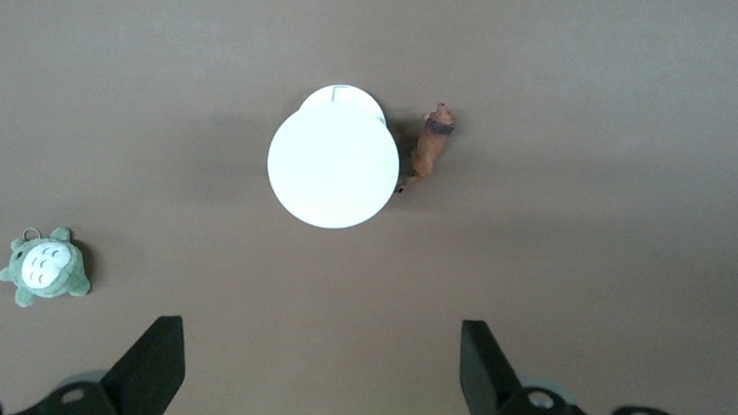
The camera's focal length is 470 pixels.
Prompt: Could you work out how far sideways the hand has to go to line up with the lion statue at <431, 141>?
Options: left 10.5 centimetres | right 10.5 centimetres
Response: right 10.5 centimetres

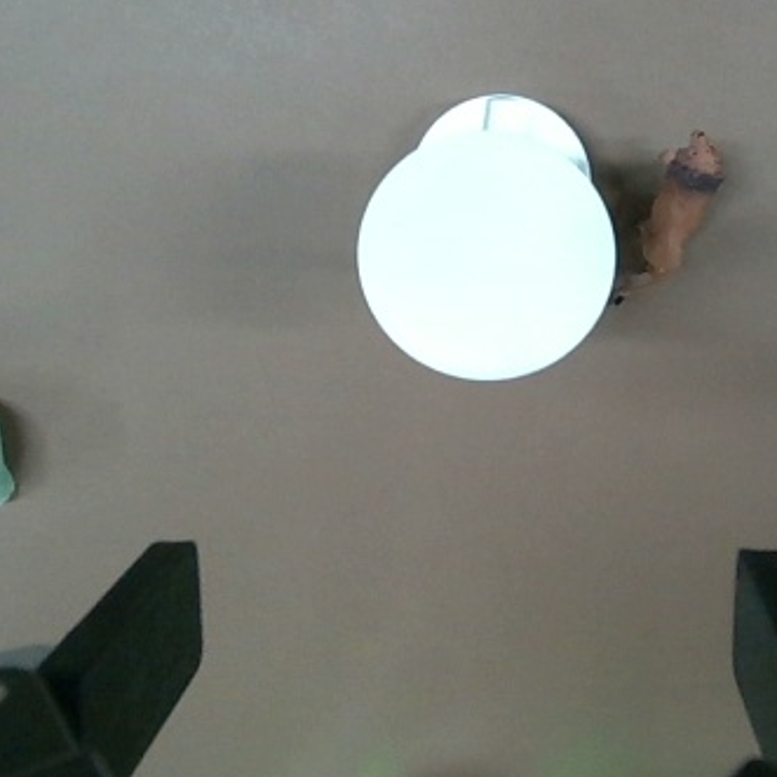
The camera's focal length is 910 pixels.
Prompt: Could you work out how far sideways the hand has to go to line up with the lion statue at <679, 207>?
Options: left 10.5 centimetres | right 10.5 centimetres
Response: right 10.5 centimetres

